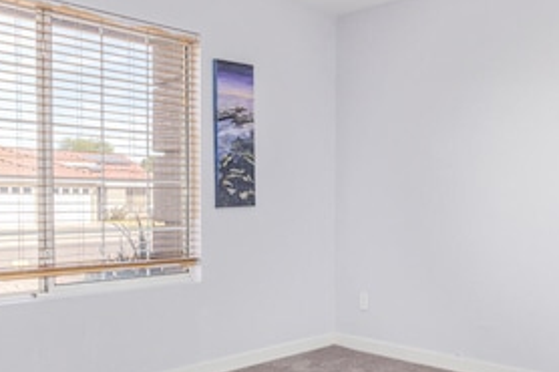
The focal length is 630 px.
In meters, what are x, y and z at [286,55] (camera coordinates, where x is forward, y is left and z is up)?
(4.57, -0.05, 0.94)

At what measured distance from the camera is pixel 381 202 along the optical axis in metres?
4.61

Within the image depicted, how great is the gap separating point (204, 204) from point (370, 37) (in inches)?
71.9

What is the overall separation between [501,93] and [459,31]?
54 centimetres

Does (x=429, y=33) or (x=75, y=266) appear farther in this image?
(x=429, y=33)

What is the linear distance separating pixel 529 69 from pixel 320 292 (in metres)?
2.17

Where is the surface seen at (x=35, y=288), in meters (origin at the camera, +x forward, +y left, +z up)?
(3.35, 1.29, -0.55)

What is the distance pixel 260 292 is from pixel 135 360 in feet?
3.37

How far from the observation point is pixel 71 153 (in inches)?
138

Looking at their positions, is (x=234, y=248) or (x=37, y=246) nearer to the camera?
(x=37, y=246)

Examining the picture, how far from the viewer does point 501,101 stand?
396 cm

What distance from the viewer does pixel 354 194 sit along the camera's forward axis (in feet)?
15.7

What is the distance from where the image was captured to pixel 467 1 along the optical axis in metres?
4.14

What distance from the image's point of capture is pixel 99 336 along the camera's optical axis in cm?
349

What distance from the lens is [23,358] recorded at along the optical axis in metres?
3.19

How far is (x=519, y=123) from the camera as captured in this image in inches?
152

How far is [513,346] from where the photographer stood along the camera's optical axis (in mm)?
3840

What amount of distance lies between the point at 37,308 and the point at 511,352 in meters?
2.77

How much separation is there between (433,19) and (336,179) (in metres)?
1.38

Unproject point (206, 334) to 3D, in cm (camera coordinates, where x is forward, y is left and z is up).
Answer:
(400, 46, -95)
